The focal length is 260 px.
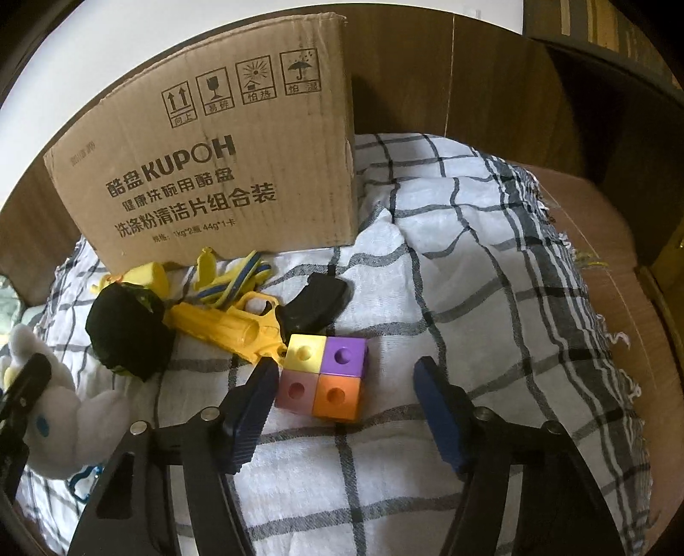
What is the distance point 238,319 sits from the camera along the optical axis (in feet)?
0.47

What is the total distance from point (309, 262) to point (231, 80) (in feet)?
0.41

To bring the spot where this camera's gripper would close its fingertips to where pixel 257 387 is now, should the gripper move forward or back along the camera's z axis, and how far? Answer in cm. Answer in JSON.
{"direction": "back", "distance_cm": 4.1}

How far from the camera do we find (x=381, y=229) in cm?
17.5

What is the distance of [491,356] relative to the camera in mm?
128

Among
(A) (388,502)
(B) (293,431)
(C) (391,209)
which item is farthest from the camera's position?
(C) (391,209)

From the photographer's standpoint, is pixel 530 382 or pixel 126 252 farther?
pixel 126 252

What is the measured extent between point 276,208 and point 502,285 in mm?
142

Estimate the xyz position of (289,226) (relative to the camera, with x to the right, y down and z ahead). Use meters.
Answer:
(-0.036, -0.044, 0.165)

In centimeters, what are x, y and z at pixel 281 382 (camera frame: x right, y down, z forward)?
(-3.0, 4.2, 11.8)

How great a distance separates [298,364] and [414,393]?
5.9 cm

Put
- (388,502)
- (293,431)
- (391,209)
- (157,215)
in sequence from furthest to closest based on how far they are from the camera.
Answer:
(391,209) > (157,215) > (293,431) > (388,502)

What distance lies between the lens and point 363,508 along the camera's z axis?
0.300ft

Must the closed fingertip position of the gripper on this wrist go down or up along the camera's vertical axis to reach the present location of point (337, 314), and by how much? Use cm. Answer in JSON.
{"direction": "up", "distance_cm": 2.5}

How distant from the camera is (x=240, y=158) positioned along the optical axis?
0.12m

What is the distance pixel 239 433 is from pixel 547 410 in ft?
0.45

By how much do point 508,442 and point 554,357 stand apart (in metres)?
0.11

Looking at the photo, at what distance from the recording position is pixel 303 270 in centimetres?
17.1

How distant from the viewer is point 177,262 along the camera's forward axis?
0.18m

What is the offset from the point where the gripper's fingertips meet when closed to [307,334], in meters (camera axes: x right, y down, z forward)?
(-0.021, -0.014, 0.013)

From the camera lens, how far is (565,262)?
0.530ft

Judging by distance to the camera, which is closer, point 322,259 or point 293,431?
point 293,431

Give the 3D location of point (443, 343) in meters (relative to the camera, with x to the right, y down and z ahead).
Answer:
(0.054, 0.027, 0.136)

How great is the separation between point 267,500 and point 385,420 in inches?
2.82

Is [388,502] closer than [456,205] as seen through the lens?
Yes

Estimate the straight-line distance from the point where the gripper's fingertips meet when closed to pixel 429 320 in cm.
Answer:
5.5

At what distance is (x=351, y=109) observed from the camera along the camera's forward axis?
0.12 m
